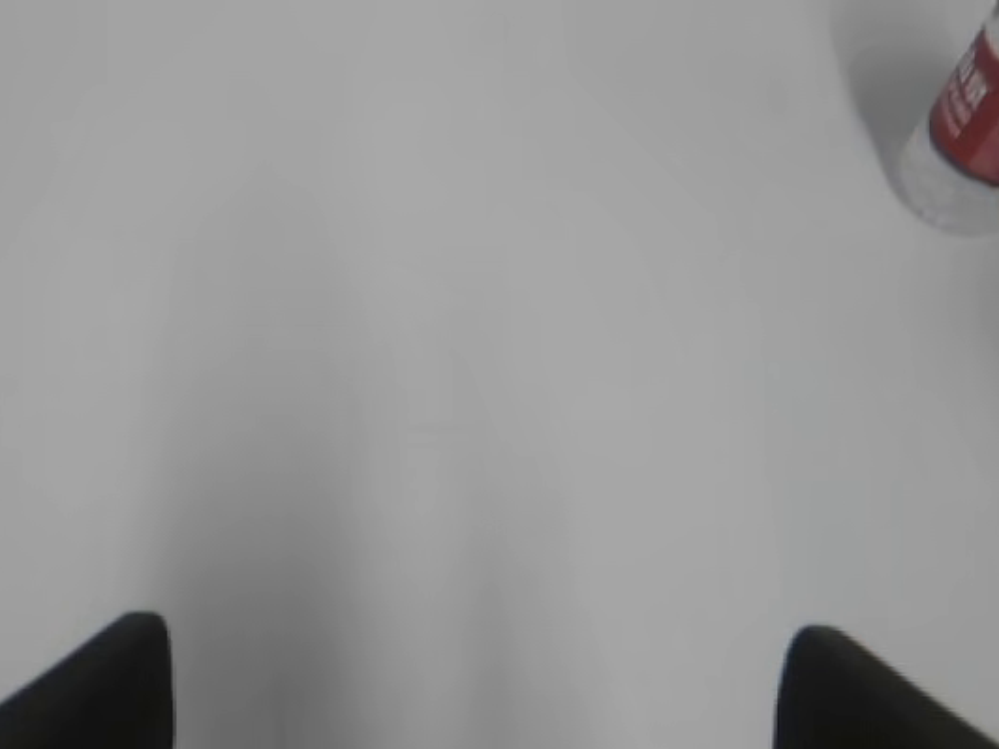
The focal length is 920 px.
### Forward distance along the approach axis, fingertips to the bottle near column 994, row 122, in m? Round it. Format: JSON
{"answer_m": 0.29}

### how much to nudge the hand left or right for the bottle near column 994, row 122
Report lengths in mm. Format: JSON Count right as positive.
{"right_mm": 202}

